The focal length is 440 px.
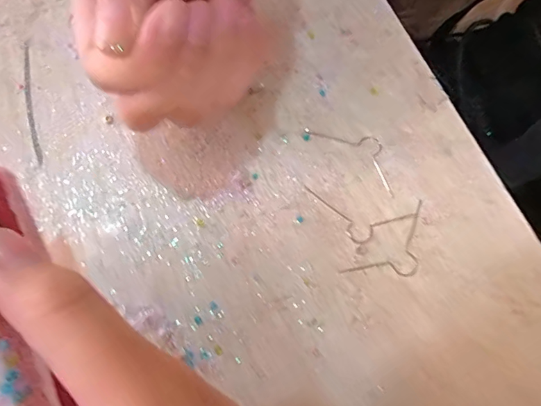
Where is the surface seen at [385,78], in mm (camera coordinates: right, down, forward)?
(53, -57, 206)

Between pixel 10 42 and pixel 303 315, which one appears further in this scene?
pixel 10 42

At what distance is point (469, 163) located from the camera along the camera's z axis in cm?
18.8

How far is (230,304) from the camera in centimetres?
15.8

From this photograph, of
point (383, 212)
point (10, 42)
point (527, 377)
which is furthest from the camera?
point (10, 42)

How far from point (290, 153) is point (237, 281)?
2.33 inches

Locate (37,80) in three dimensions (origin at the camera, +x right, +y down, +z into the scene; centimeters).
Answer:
(-10.8, -5.7, 19.5)

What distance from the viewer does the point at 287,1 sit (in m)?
0.22

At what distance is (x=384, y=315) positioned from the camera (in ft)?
0.53

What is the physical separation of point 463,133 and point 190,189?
0.392 feet

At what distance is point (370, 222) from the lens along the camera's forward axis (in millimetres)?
175

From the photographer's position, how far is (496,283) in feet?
0.54

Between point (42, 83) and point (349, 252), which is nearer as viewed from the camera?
point (349, 252)

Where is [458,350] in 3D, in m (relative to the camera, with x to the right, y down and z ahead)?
(0.064, 0.051, 0.156)

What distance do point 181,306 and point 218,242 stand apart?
2.8 cm

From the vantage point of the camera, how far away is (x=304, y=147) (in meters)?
0.19

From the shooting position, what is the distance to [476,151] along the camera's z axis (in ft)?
0.63

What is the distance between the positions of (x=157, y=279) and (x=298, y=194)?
6.5 cm

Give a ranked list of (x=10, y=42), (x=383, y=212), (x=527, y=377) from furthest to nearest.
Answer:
(x=10, y=42), (x=383, y=212), (x=527, y=377)

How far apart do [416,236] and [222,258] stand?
0.247ft

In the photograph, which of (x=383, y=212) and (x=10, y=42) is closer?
(x=383, y=212)

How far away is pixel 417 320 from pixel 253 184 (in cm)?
7.9

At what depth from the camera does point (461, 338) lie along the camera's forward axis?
157mm
